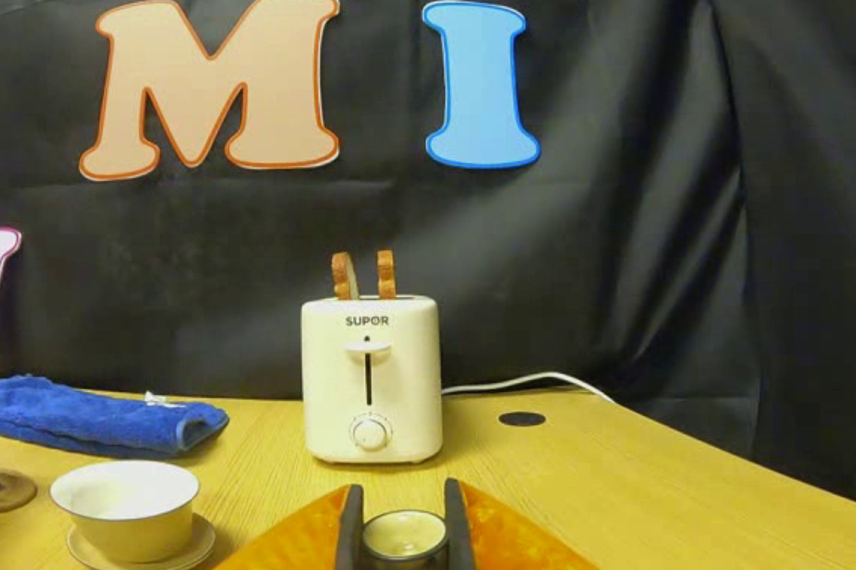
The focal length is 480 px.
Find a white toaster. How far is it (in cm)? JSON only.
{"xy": [372, 347], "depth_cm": 43.7}
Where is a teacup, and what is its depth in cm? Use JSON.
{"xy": [124, 498], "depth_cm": 24.9}
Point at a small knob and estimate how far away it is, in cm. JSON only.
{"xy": [372, 430], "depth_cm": 43.6}
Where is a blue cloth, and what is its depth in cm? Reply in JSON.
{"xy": [36, 410], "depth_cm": 42.4}
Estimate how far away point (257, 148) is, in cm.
67.5
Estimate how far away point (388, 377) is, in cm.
44.5
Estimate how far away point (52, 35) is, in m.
0.588
